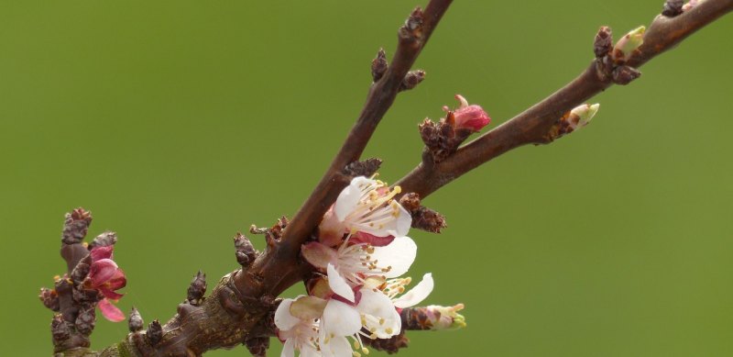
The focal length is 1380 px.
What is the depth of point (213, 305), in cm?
31.9
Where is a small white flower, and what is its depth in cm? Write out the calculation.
Position in the image: (360, 262)
Edge pixels: (308, 262), (416, 255)
Apparent span = sqrt((416 - 308)^2 + (262 - 255)^2) = 108 px
True span ≈ 2.5 cm
Distance = focal length * true span / apparent span = 1380 * 2.5 / 108 = 31.9 cm
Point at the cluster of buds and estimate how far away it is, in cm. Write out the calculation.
Position in the image: (84, 280)
Edge pixels: (78, 333), (90, 214)
Apparent span = sqrt((90 - 78)^2 + (333 - 214)^2) = 120 px
True span ≈ 2.9 cm
Distance = focal length * true span / apparent span = 1380 * 2.9 / 120 = 33.4 cm
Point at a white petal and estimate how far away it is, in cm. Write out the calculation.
Position in the image: (380, 313)
Edge pixels: (363, 289), (393, 335)
Apparent span = sqrt((393 - 363)^2 + (335 - 289)^2) = 55 px
True span ≈ 1.2 cm
Distance = focal length * true span / apparent span = 1380 * 1.2 / 55 = 30.1 cm
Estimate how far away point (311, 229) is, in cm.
30.6
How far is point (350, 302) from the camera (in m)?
0.308
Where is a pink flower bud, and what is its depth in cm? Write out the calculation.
Position in the image: (469, 116)
Edge pixels: (443, 106), (487, 124)
Apparent span = sqrt((487 - 443)^2 + (124 - 106)^2) = 48 px
True span ≈ 1.0 cm
Distance = focal length * true span / apparent span = 1380 * 1.0 / 48 = 28.8 cm
